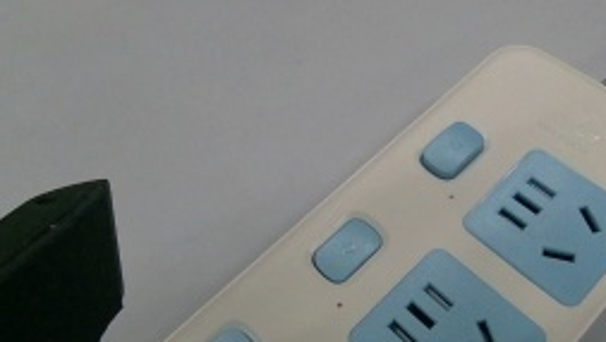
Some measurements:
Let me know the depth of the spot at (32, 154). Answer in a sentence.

The spot at (32, 154) appears at a camera distance of 0.206 m.

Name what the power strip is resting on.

a plain grey surface

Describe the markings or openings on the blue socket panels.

dark, narrow slots

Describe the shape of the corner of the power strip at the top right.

The corner is smoothly rounded.

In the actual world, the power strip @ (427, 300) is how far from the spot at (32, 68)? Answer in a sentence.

The vector from the power strip @ (427, 300) to the spot at (32, 68) has a length of 0.197 m.

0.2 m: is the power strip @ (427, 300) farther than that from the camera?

No.

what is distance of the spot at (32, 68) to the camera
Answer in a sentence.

The z-distance from the camera to the spot at (32, 68) is 0.232 m.

